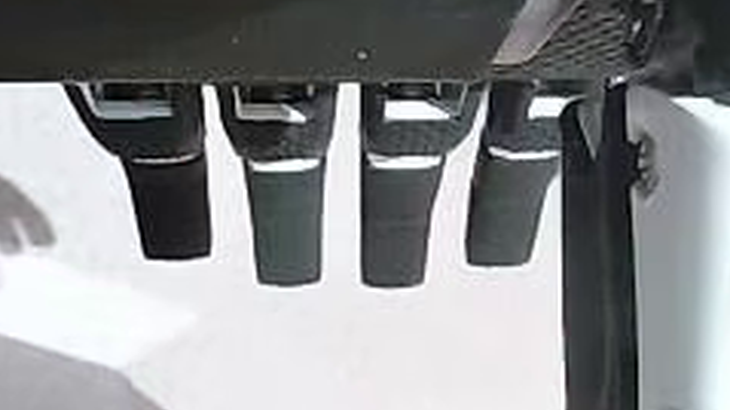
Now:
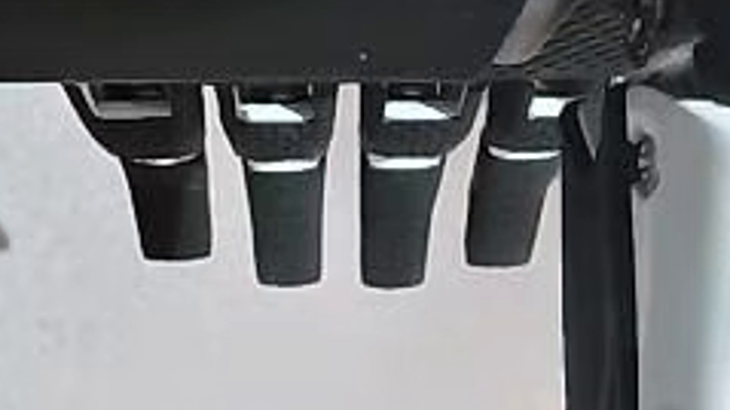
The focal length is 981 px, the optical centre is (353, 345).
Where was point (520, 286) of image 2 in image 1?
hidden
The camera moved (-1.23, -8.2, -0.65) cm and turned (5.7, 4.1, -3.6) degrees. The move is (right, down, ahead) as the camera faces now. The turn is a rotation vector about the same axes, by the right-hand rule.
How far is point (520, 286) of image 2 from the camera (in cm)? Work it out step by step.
In image 1: hidden, so can't triangulate
Estimated depth ≈ 97.3 cm
